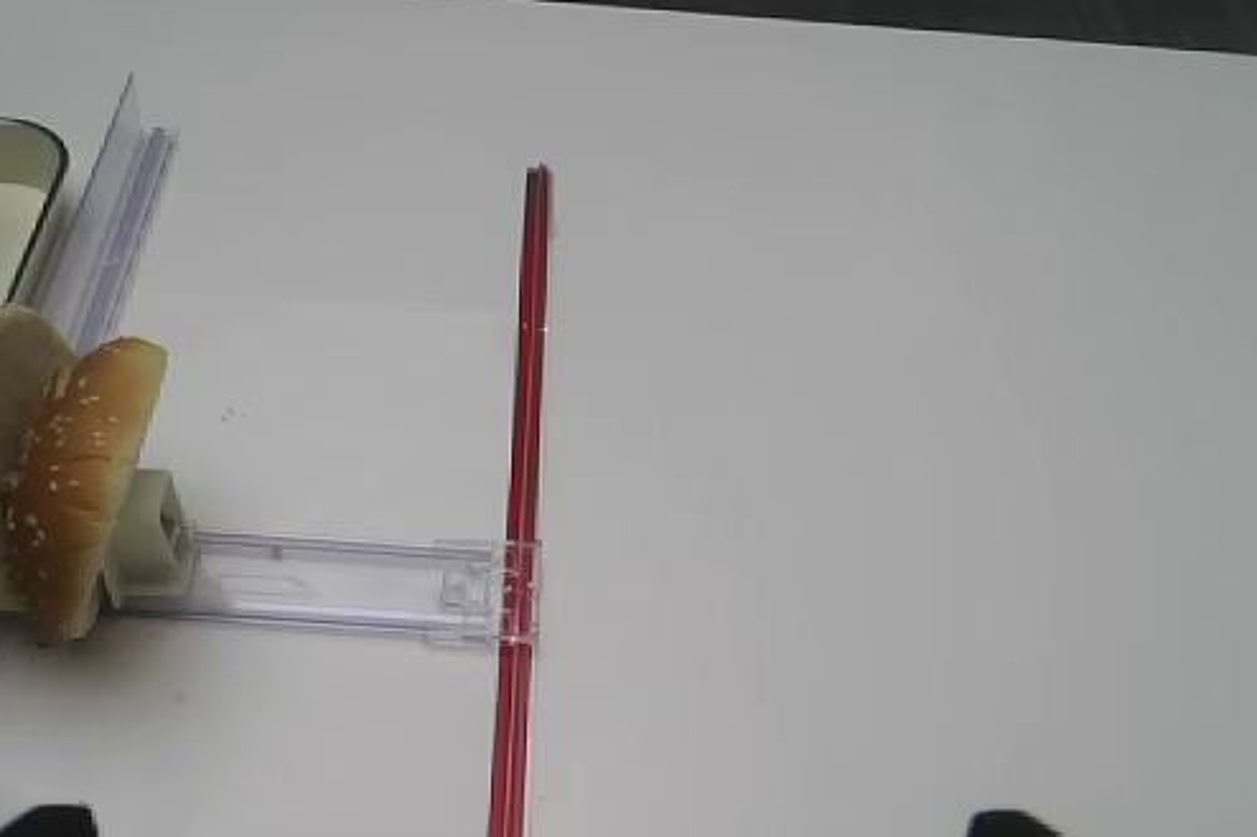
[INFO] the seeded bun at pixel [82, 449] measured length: 82 mm.
